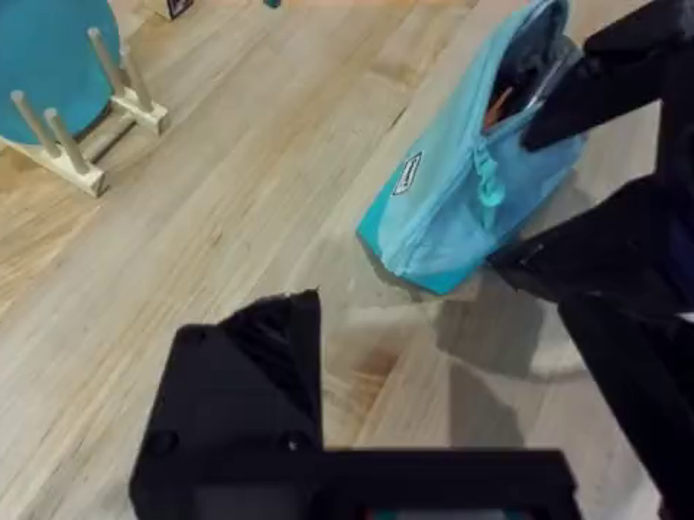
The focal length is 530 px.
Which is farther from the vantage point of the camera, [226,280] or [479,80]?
[226,280]

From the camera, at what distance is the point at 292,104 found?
1.374 feet

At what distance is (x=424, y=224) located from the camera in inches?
12.02

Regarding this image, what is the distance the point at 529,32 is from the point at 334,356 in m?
0.27

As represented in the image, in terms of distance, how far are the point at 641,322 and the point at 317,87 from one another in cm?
34.0

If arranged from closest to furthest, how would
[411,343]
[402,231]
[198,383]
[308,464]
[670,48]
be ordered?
[308,464]
[198,383]
[670,48]
[402,231]
[411,343]

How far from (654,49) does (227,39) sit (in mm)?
320

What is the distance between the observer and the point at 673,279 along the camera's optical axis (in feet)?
0.61

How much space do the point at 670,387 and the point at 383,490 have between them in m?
0.08

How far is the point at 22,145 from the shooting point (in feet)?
1.18

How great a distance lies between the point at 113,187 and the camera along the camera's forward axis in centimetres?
36.9

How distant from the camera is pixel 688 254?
0.19 metres

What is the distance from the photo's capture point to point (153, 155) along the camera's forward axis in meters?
0.39

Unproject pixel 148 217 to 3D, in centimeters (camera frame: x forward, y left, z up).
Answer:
(36.2, 13.9, 3.0)

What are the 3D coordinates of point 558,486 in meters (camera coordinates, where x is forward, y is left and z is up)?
(0.081, -0.032, -0.034)

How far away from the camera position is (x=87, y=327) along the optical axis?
32.4cm

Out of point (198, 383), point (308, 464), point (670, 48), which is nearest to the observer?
point (308, 464)

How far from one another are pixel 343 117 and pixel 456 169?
152 mm

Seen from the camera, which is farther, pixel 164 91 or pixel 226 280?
pixel 164 91

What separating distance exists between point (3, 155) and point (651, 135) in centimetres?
50.4

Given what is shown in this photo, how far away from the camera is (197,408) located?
0.344 feet

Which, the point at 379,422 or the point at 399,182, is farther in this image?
the point at 399,182

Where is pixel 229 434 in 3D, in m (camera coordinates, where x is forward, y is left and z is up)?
(0.098, 0.022, -0.033)
